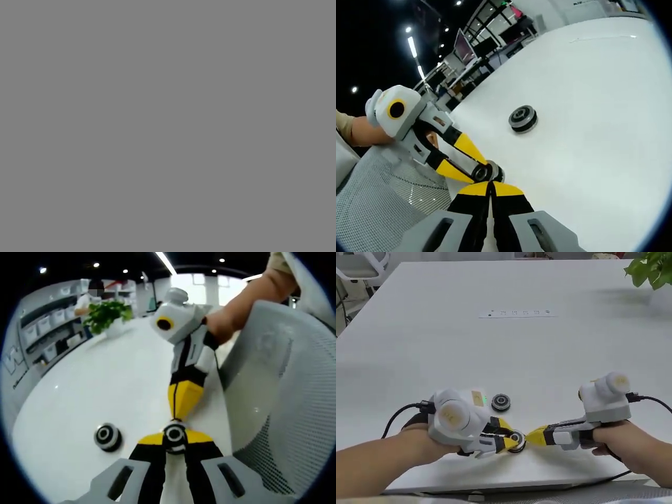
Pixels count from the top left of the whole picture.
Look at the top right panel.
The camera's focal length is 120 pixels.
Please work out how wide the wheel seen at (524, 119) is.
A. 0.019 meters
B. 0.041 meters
B.
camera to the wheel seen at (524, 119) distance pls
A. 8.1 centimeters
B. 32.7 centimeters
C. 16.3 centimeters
C.
